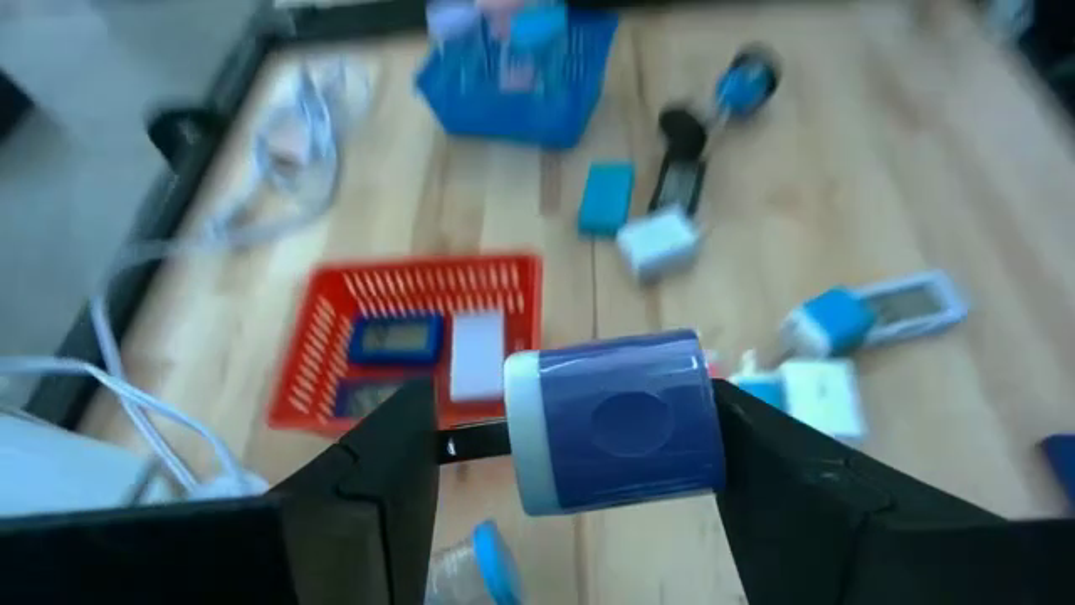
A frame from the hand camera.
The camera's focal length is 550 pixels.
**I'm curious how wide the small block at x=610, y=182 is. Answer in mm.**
Maybe 35 mm.

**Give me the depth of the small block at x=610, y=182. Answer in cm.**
The small block at x=610, y=182 sits about 42.1 cm away.

